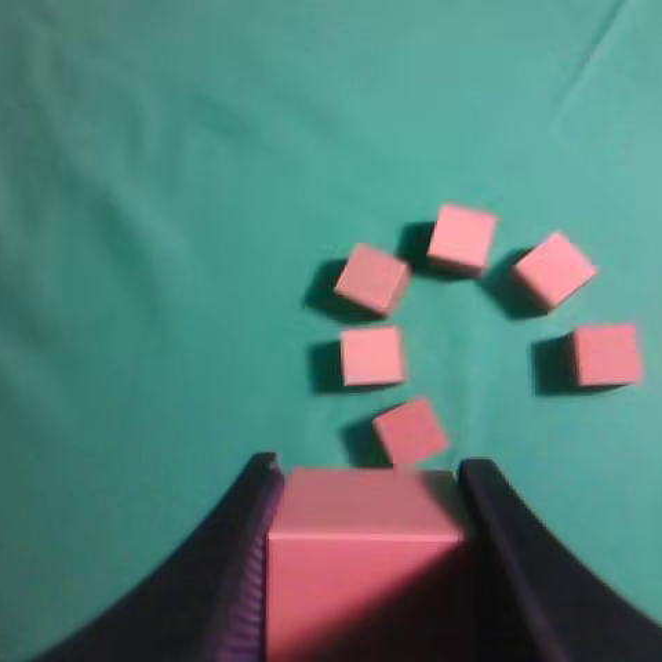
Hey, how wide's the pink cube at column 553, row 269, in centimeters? I'd put it at 3.2 cm.
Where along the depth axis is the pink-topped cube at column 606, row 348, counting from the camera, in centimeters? The pink-topped cube at column 606, row 348 sits about 35.1 cm away.
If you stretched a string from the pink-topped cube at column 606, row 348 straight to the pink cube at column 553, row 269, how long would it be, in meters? Estimated: 0.049 m.
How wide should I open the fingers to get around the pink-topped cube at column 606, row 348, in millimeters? Around 32 mm, I'd say.
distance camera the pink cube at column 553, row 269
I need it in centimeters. Looks like 35.7 cm.
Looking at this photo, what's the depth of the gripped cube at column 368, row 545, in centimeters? The camera is 9.4 cm from the gripped cube at column 368, row 545.
